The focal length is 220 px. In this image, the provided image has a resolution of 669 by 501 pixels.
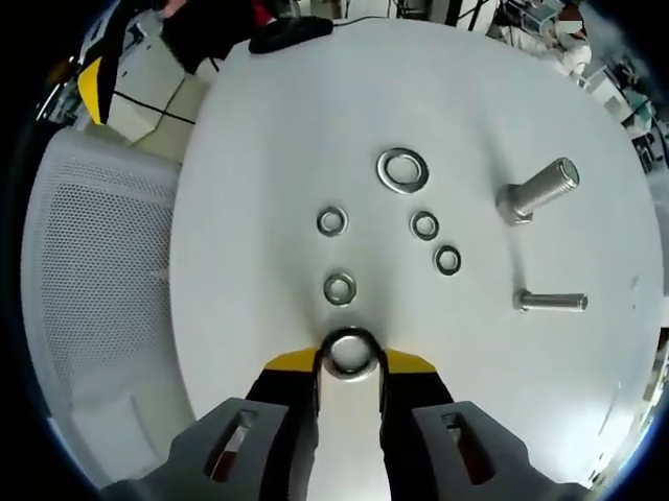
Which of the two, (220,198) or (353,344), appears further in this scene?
(220,198)

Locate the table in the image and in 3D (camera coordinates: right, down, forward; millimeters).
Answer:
(262,125), at (-65, -106, 152)

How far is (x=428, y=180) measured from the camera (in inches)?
5.20

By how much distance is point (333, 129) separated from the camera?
0.14 meters

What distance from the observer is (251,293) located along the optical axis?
5.18 inches

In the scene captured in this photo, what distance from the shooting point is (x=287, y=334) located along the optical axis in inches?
4.95

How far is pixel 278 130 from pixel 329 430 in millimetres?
220

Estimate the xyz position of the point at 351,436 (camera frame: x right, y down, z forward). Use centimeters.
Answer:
(0.6, 12.1, 11.1)

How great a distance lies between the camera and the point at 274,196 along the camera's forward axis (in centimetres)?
14.0

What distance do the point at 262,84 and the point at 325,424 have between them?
0.962 ft

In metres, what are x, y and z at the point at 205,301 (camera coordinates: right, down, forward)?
(-0.097, 0.033, 0.134)

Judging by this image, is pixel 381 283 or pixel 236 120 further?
pixel 236 120

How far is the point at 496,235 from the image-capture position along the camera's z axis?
123 mm

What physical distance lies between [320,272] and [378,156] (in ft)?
0.28

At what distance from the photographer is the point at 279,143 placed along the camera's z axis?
147 millimetres

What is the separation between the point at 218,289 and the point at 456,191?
173mm

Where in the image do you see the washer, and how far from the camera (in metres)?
(350, 354), 0.121 metres

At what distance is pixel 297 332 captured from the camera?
12.5 cm

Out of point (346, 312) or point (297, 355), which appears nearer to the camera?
point (297, 355)
